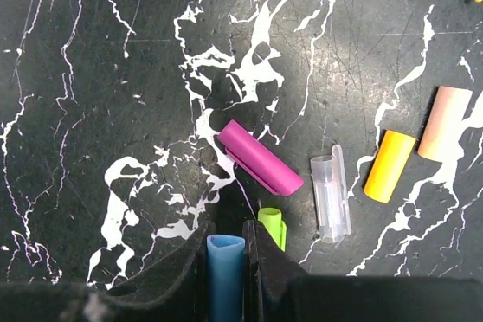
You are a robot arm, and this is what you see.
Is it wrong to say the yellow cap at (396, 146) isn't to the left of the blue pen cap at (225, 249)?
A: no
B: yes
A
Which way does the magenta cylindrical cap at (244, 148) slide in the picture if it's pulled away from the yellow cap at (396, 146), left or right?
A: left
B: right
A
